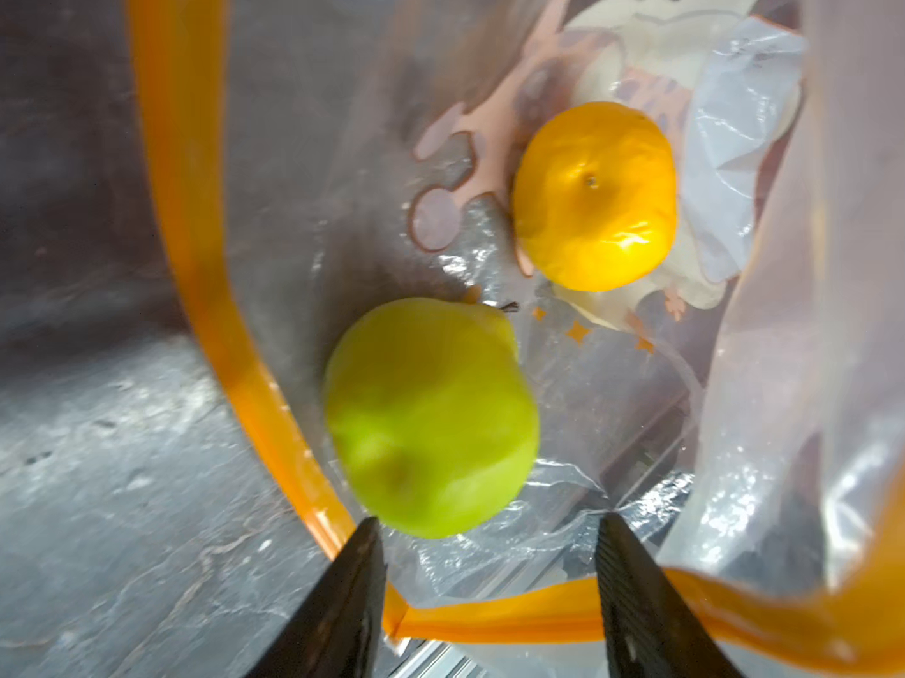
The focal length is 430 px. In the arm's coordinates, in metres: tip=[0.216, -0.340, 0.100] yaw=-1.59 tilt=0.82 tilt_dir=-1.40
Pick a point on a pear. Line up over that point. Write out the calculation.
Pear: at (430, 416)
Where the gripper would land: (365, 429)
Offset right in the picture ≈ 0.014 m
Offset up in the picture ≈ 0.005 m
Picture right, in the arm's axes = (cos(yaw), sin(yaw)) = (cos(-1.59), sin(-1.59)) = (-0.019, -1.000)
Picture up, in the arm's axes = (-sin(yaw), cos(yaw)) = (1.000, -0.019)
Move = offset right * picture right + offset up * picture up = 0.014 * (-0.019, -1.000) + 0.005 * (1.000, -0.019) = (0.005, -0.014) m
Goal = tip + move = (0.216, -0.340) + (0.005, -0.014) = (0.221, -0.354) m
Length of the move = sqrt(0.005^2 + (-0.014)^2) = 0.015 m
Lined up before moving (within 0.02 m)? 0.015 < 0.02, so yes
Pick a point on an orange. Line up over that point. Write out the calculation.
Orange: at (596, 194)
Where the gripper would land: (365, 429)
Offset right in the picture ≈ 0.105 m
Offset up in the picture ≈ 0.058 m
Picture right, in the arm's axes = (cos(yaw), sin(yaw)) = (cos(-1.59), sin(-1.59)) = (-0.019, -1.000)
Picture up, in the arm's axes = (-sin(yaw), cos(yaw)) = (1.000, -0.019)
Move = offset right * picture right + offset up * picture up = 0.105 * (-0.019, -1.000) + 0.058 * (1.000, -0.019) = (0.056, -0.106) m
Goal = tip + move = (0.216, -0.340) + (0.056, -0.106) = (0.272, -0.446) m
Length of the move = sqrt(0.056^2 + (-0.106)^2) = 0.120 m
Lined up before moving (within 0.02 m)? 0.120 >= 0.02, so no
